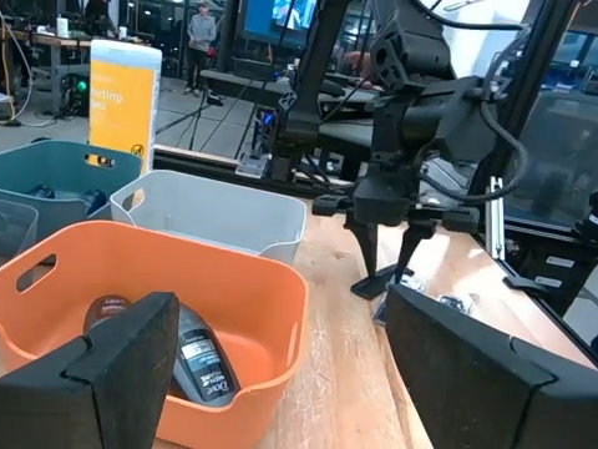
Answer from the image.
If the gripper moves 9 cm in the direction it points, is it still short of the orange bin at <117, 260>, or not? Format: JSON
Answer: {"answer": true}
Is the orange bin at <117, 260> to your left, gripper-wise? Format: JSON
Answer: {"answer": true}
